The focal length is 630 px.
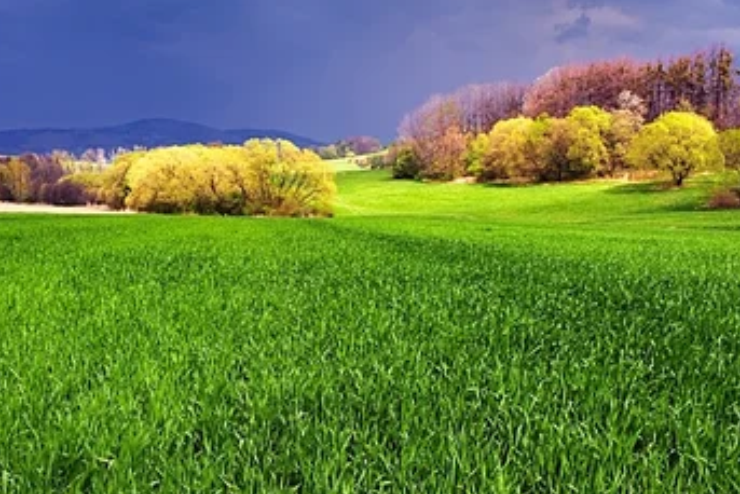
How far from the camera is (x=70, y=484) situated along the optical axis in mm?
2897

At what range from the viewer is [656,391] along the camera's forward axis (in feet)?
16.4

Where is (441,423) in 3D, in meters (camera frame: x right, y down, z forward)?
(0.42, 1.08, 3.91)

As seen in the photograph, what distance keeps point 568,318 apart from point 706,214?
59355 millimetres

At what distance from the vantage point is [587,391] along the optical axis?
15.7 feet

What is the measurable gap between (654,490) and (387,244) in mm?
21483

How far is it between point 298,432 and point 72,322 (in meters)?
4.72

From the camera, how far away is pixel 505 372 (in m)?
5.27

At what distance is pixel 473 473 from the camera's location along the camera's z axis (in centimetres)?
314

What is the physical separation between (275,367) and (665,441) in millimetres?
2869

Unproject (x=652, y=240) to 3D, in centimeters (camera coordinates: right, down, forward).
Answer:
(1353, -26, 3252)

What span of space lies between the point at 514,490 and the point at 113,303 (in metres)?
7.07

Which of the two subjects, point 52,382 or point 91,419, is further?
point 52,382

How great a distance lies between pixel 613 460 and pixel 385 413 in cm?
137

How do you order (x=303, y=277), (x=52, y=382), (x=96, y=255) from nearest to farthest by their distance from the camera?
(x=52, y=382) < (x=303, y=277) < (x=96, y=255)

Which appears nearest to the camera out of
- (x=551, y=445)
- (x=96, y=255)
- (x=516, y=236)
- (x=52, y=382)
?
(x=551, y=445)

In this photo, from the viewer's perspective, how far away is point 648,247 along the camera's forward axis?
2651cm

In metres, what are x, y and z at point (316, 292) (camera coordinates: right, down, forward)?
(-0.91, 0.75, 10.33)

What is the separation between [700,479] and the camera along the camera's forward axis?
10.6 feet

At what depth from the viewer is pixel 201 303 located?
352 inches

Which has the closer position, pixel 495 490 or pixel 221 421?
pixel 495 490

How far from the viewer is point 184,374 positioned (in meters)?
4.95

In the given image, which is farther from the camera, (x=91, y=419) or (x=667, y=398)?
(x=667, y=398)
